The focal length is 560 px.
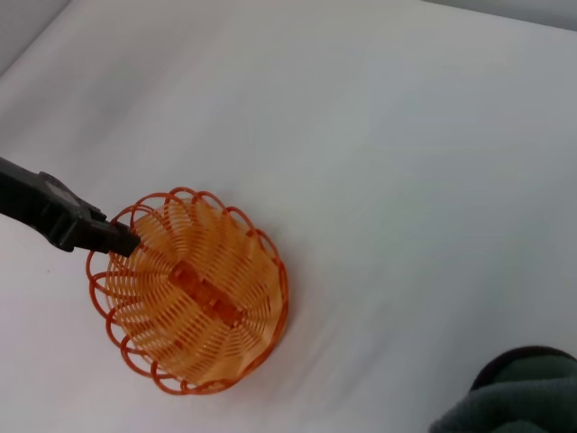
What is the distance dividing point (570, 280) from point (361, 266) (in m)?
0.13

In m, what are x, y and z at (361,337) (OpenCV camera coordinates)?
(0.059, 0.085, 0.377)

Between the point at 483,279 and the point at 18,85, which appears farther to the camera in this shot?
the point at 18,85

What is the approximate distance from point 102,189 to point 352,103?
249 millimetres

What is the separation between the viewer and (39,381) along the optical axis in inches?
17.99

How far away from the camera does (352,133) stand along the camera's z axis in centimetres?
45.3

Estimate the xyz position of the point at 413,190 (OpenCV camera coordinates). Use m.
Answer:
(0.102, -0.015, 0.409)

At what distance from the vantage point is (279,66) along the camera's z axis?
52.5cm

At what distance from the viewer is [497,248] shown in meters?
0.37

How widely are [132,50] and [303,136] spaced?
0.24m

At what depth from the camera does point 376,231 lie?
0.41 metres

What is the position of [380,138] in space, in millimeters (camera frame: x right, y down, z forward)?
(83, -57, 440)

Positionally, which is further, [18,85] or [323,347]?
[18,85]

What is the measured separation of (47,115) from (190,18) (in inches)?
7.26

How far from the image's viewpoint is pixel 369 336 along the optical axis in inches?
14.81

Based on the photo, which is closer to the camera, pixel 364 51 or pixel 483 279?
pixel 483 279

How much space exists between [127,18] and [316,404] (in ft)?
1.51

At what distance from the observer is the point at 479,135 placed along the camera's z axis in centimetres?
41.0

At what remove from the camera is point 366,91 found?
468 mm

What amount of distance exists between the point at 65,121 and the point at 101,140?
0.06 metres

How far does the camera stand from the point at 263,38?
0.55 meters
